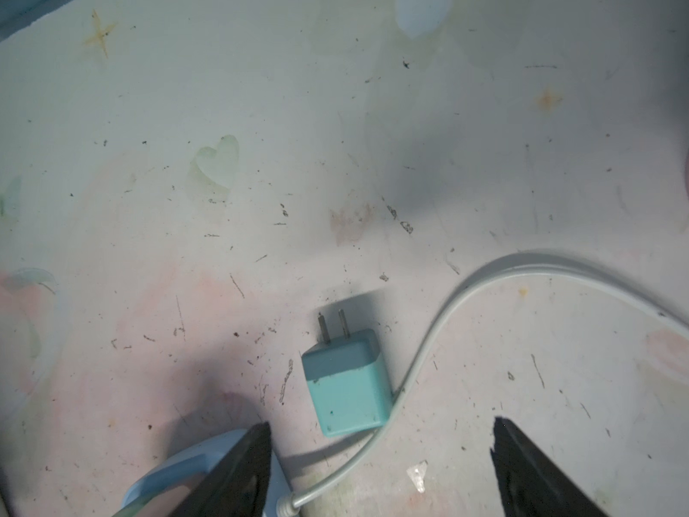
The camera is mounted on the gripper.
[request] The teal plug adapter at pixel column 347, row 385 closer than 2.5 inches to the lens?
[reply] Nope.
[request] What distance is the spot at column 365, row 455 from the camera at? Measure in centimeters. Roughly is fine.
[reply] 17 centimeters.
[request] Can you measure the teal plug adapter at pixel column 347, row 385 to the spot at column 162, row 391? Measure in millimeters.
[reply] 148 millimeters.
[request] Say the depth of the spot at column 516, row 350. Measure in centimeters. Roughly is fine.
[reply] 15 centimeters.
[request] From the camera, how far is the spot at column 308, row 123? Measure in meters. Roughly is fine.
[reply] 0.19 meters.
